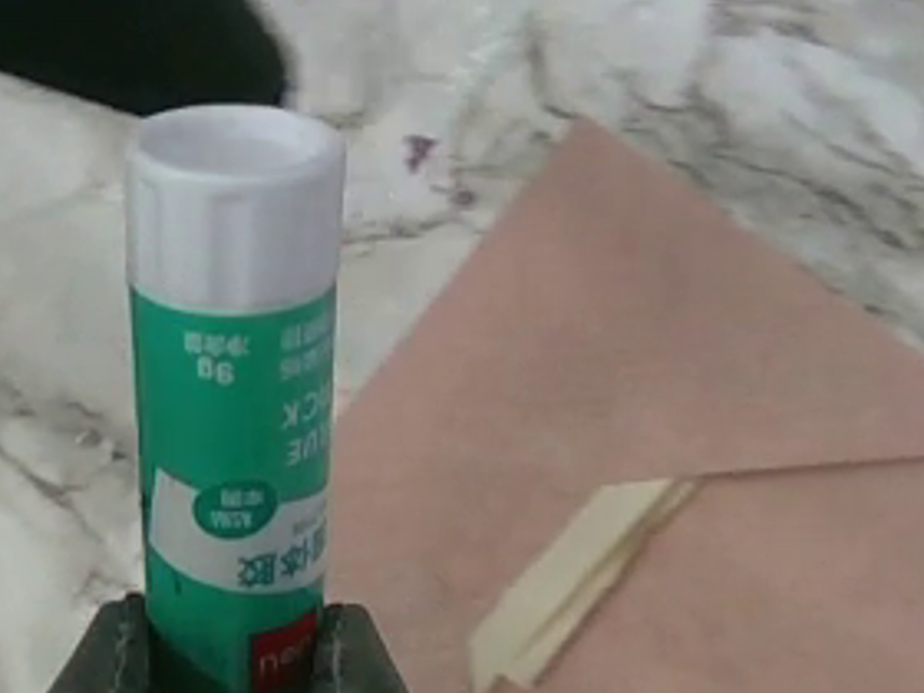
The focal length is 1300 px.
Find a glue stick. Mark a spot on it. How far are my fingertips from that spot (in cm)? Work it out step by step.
Where the fingertips would meet: pixel (256, 635), depth: about 14.9 cm
Glue stick: pixel (235, 183), depth: about 10.4 cm
Forward = object depth - fingertip depth = 10.4 - 14.9 = -4.5 cm
Right of the fingertips: about 0.0 cm
Down from the fingertips: about -4.2 cm
Distance = sqrt(forward^2 + right^2 + down^2) = sqrt((-4.5)^2 + 0.0^2 + (-4.2)^2) = 6.2 cm
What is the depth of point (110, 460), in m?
0.344
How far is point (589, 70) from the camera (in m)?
0.291
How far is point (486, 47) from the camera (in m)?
0.304
